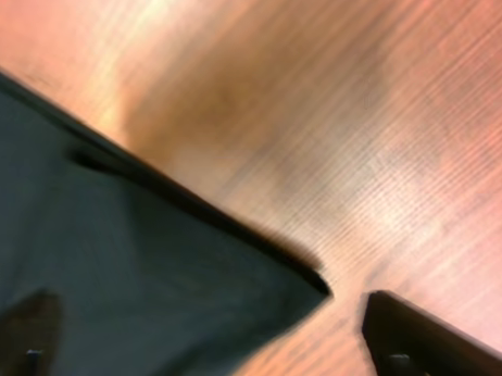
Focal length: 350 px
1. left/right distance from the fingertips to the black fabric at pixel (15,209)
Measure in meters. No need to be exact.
left 0.10
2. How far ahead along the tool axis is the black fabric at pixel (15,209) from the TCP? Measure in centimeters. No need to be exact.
9
